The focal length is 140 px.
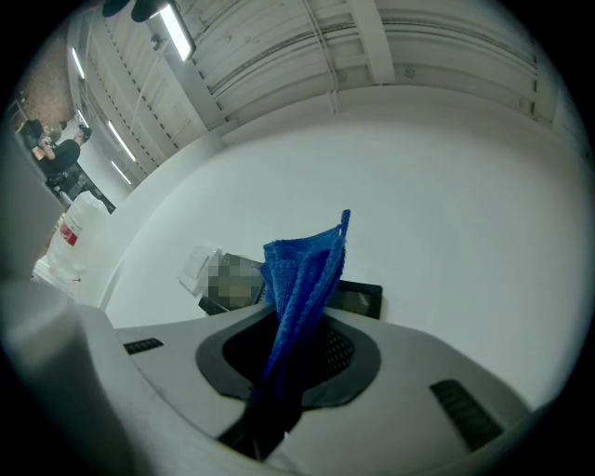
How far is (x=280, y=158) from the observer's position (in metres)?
0.385

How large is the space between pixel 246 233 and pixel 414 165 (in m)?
0.313

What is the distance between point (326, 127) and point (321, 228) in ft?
1.666

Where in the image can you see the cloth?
[302, 279]

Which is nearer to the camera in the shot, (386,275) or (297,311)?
(297,311)

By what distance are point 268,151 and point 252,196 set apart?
30.5 centimetres

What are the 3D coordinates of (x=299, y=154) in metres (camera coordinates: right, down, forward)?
(0.005, -0.223, 0.356)

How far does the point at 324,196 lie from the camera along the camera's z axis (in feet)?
0.691

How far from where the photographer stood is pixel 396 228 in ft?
0.447

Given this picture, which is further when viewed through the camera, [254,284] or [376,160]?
[376,160]

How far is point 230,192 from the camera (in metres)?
0.357

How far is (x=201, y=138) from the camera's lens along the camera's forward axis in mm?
1074

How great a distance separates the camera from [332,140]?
353mm

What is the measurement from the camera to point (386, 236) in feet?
0.444

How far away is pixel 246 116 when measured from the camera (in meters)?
1.260

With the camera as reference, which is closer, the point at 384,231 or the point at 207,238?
the point at 384,231

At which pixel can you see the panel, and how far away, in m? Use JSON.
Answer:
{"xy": [361, 298], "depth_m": 0.105}

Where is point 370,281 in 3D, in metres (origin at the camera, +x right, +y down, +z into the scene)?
(0.066, 0.042, 0.117)

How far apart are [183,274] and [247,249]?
147mm
